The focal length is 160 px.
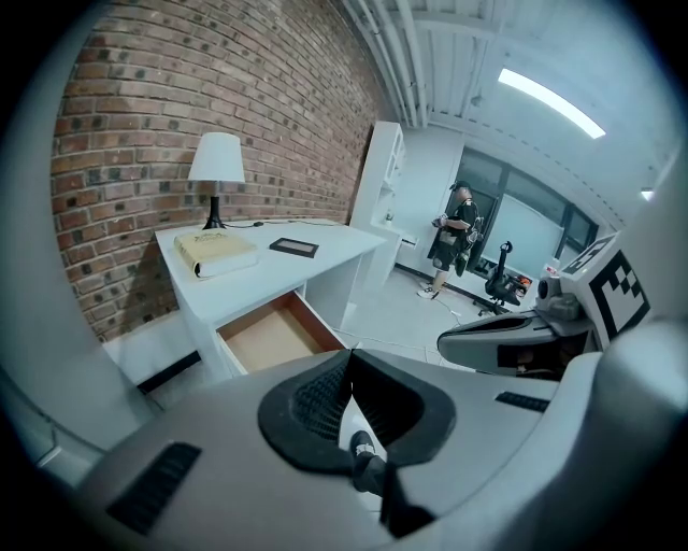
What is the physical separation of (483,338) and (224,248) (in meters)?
0.474

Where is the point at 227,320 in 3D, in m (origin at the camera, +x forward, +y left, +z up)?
(0.298, 0.260, -0.101)

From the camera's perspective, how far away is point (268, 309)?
51.6cm

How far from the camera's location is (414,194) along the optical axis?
2570 mm

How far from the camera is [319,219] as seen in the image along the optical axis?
134.6 cm

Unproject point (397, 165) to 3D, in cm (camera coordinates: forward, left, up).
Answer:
(186.2, -64.9, 142.8)

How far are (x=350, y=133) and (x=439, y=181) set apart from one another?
193.5cm

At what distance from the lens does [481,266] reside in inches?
110.99

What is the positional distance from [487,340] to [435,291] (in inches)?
106.47

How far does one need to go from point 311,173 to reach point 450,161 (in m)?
2.616

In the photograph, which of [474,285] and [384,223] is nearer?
[384,223]

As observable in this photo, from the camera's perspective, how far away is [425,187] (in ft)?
8.135

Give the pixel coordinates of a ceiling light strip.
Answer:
(548, 99)

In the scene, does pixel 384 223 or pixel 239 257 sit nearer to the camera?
pixel 239 257

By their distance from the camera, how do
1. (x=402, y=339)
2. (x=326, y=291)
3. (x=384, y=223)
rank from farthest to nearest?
(x=384, y=223) > (x=402, y=339) > (x=326, y=291)

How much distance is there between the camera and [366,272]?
1.341 metres

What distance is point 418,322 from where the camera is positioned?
162.2 cm

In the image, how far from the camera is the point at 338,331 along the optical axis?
123.1cm
